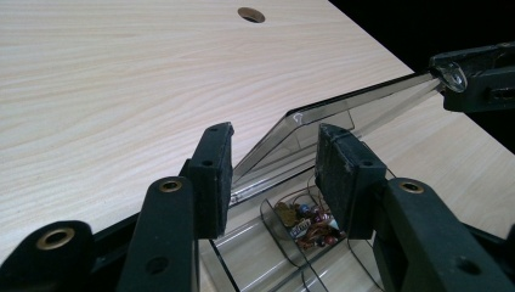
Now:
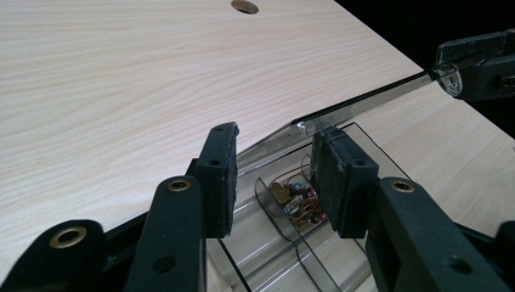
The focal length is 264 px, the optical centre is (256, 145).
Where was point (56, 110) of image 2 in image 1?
[57, 121]
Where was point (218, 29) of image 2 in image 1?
[224, 38]
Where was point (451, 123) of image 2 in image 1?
[456, 140]
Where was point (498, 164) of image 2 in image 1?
[503, 185]
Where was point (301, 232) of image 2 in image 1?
[307, 257]
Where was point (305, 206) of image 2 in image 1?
[313, 231]
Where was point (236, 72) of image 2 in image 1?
[242, 83]
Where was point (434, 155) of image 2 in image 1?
[439, 174]
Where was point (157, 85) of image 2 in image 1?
[161, 96]
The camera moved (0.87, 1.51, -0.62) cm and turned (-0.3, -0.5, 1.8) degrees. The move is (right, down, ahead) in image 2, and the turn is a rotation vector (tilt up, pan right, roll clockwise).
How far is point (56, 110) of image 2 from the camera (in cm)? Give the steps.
Match in image 1: (57, 121)
Lens distortion: small
Corrected for the turn = (57, 121) rotated by (0.3, 0.5, -1.8) degrees = (60, 126)
Disparity in y = 126 - 110 = 16 px
Pixels from centre = 126 - 145 = -19 px
Depth = (focal length * move down - pixels from centre * move ahead) / disparity = (264 * 1.51 - (-19) * (-0.62)) / 16 = (398.64 - 11.78) / 16 = 386.86 / 16 = 24.2 cm
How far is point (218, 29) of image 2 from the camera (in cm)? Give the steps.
Match in image 1: (224, 38)
Lens distortion: small
Corrected for the turn = (224, 38) rotated by (0.3, 0.5, -1.8) degrees = (223, 38)
Disparity in y = 38 - 29 = 9 px, too small to triangulate
Estimated depth ≈ 39.1 cm
